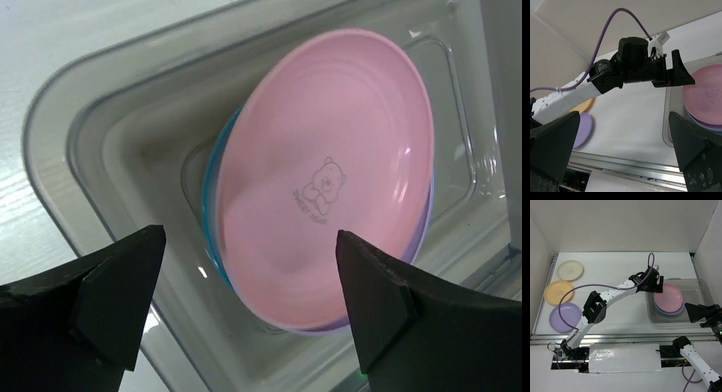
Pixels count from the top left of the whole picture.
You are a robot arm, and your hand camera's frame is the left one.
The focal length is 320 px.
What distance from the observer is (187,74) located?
0.731 ft

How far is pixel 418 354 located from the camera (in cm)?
7.1

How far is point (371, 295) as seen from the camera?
102mm

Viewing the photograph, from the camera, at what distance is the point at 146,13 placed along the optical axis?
0.21 metres

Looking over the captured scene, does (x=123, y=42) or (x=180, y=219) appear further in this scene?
(x=180, y=219)

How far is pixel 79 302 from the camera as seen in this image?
0.08m

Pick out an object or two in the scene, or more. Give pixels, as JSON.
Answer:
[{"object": "blue plate", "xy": [209, 197]}]

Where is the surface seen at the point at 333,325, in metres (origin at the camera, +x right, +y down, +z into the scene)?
(0.056, 0.097, 0.246)

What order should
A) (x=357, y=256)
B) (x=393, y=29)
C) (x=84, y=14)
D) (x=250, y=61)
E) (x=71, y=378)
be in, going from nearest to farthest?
(x=71, y=378) < (x=357, y=256) < (x=84, y=14) < (x=250, y=61) < (x=393, y=29)

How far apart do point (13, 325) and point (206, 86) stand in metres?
0.20

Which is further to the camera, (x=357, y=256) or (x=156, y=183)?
(x=156, y=183)

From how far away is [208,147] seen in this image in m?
0.24

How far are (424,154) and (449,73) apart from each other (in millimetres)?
136

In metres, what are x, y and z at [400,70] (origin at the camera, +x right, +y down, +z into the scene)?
(0.093, -0.085, 0.211)

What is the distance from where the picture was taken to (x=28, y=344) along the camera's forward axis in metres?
0.07

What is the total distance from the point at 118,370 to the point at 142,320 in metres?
0.02

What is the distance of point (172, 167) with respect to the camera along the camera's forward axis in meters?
0.23
